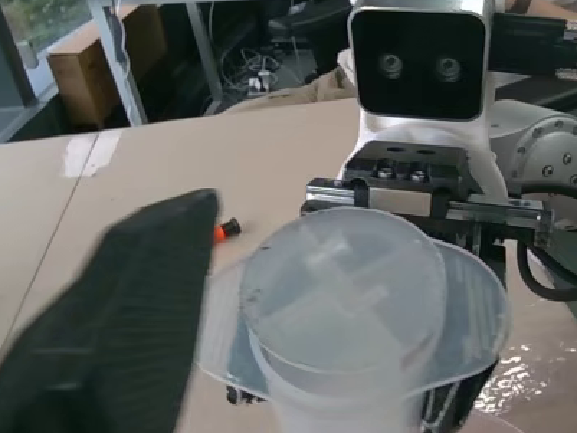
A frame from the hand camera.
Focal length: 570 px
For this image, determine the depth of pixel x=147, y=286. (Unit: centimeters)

7.5 centimeters

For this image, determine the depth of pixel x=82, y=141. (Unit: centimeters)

64.5 centimeters

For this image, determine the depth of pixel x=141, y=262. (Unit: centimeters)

7.4 centimeters

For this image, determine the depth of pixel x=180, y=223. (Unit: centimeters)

8.7 centimeters

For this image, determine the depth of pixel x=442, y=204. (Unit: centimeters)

15.8 centimeters

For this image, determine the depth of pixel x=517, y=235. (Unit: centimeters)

16.2 centimeters

